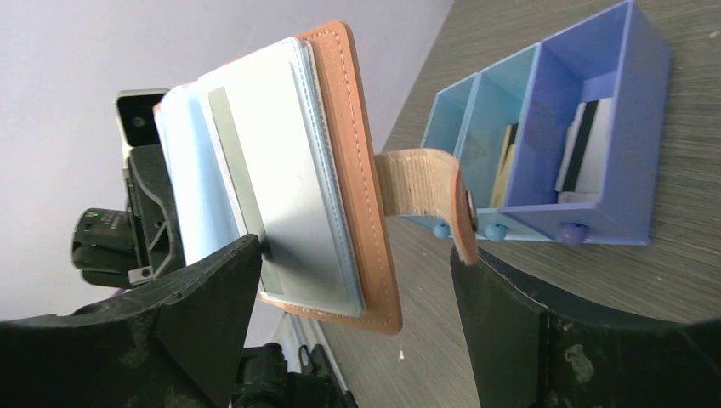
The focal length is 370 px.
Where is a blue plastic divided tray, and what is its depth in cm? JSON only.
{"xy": [642, 144], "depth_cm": 26.0}
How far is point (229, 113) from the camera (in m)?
0.141
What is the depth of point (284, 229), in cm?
14.1
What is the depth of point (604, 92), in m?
0.334
